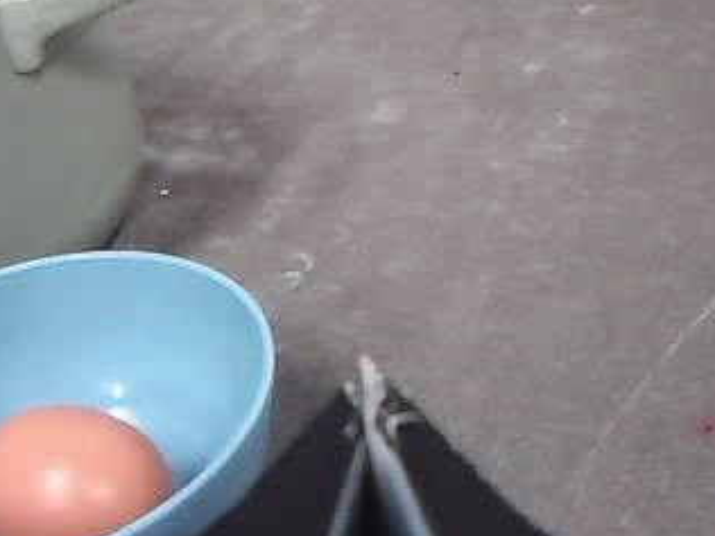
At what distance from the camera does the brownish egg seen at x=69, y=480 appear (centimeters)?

26.0 cm

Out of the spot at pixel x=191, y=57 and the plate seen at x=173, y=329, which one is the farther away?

the spot at pixel x=191, y=57

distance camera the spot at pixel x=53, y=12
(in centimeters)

31.2 cm

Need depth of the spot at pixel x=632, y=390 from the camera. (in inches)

12.5 in

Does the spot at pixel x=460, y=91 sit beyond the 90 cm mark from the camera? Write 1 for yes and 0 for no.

0

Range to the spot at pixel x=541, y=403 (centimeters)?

31.6 cm

